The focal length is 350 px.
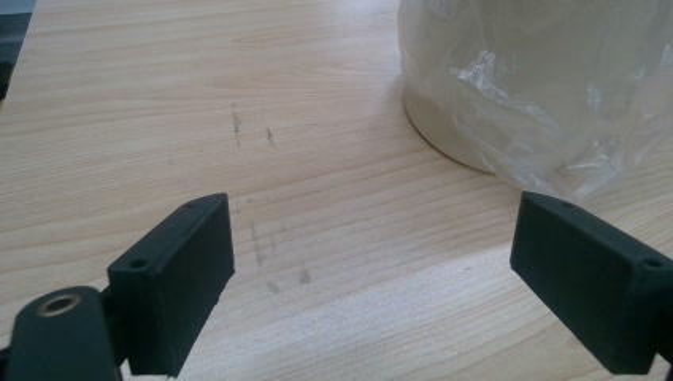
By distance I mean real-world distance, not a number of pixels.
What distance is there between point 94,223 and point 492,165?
226 millimetres

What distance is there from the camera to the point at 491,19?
0.487 ft

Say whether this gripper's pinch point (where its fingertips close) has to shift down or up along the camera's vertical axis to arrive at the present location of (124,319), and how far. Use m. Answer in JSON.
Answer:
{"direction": "down", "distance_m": 0.016}

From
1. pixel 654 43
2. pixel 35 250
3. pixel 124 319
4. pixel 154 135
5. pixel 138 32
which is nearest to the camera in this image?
pixel 124 319

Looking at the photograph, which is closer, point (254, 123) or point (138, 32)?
point (254, 123)

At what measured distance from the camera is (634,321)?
0.212ft

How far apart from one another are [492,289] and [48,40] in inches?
14.83

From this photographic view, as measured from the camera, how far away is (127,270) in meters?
0.061

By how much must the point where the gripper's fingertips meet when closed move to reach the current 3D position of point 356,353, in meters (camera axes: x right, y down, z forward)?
(-0.001, 0.067, 0.044)

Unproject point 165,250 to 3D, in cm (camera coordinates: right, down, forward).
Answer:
(-3.4, 1.2, 6.8)

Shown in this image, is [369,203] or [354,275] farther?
[369,203]

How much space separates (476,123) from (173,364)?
0.558ft

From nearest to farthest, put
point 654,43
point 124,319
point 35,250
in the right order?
point 124,319 < point 654,43 < point 35,250

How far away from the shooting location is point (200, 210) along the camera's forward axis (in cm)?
8.4

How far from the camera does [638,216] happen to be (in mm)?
209

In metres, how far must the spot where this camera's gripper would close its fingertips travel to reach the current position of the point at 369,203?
0.091

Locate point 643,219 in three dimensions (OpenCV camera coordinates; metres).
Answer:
(0.186, 0.018, 0.208)

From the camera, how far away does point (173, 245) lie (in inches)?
2.74

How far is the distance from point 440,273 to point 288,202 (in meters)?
0.093

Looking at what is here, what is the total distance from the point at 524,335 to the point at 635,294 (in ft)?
0.393

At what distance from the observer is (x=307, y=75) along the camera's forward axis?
270mm

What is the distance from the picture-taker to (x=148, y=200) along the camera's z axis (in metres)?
0.199

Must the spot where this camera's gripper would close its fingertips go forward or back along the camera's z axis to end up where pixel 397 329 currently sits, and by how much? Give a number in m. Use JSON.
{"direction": "forward", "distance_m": 0.051}

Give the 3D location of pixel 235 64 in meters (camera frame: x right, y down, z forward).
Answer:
(-0.081, -0.101, 0.274)

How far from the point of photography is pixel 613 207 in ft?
0.696

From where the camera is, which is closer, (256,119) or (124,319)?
(124,319)

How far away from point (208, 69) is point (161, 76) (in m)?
0.035
